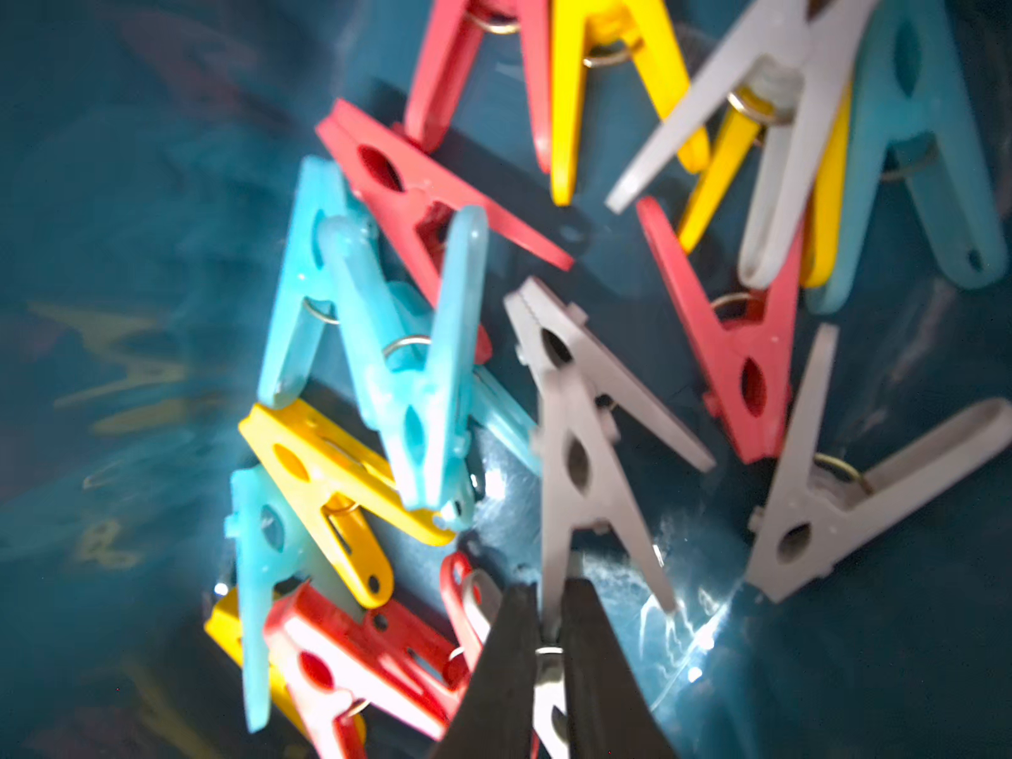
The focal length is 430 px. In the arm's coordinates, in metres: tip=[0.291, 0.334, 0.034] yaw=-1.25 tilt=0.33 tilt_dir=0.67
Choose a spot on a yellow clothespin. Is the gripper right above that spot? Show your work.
Yellow clothespin: pixel (331, 475)
Going straight down, the gripper lands at: (562, 622)
Error right in the image ≈ -0.055 m
Error up in the image ≈ 0.028 m
Image right, in the arm's axes = (cos(yaw), sin(yaw)) = (cos(-1.25), sin(-1.25)) = (0.315, -0.949)
Image up, in the arm's axes = (-sin(yaw), cos(yaw)) = (0.949, 0.315)
Move = error right × image right + error up × image up = -0.055 × (0.315, -0.949) + 0.028 × (0.949, 0.315) = (0.009, 0.061) m
Goal = tip + move = (0.291, 0.334) + (0.009, 0.061) = (0.300, 0.395) m
Distance to move = √(0.009² + 0.061²) = 0.062 m
Lined up (within 0.02 m)? 0.062 ≥ 0.02, so no
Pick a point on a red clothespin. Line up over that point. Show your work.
Red clothespin: pixel (411, 193)
Going straight down, the gripper lands at: (562, 622)
Error right in the image ≈ -0.031 m
Error up in the image ≈ 0.086 m
Image right, in the arm's axes = (cos(yaw), sin(yaw)) = (cos(-1.25), sin(-1.25)) = (0.315, -0.949)
Image up, in the arm's axes = (-sin(yaw), cos(yaw)) = (0.949, 0.315)
Move = error right × image right + error up × image up = -0.031 × (0.315, -0.949) + 0.086 × (0.949, 0.315) = (0.072, 0.057) m
Goal = tip + move = (0.291, 0.334) + (0.072, 0.057) = (0.363, 0.391) m
Distance to move = √(0.072² + 0.057²) = 0.092 m
Lined up before moving (within 0.02 m)? 0.092 ≥ 0.02, so no
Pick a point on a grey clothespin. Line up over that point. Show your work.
Grey clothespin: pixel (820, 517)
Going straight down, the gripper lands at: (562, 622)
Error right in the image ≈ 0.053 m
Error up in the image ≈ 0.026 m
Image right, in the arm's axes = (cos(yaw), sin(yaw)) = (cos(-1.25), sin(-1.25)) = (0.315, -0.949)
Image up, in the arm's axes = (-sin(yaw), cos(yaw)) = (0.949, 0.315)
Move = error right × image right + error up × image up = 0.053 × (0.315, -0.949) + 0.026 × (0.949, 0.315) = (0.041, -0.042) m
Goal = tip + move = (0.291, 0.334) + (0.041, -0.042) = (0.332, 0.292) m
Distance to move = √(0.041² + (-0.042)²) = 0.059 m
Lined up before moving (within 0.02 m)? 0.059 ≥ 0.02, so no
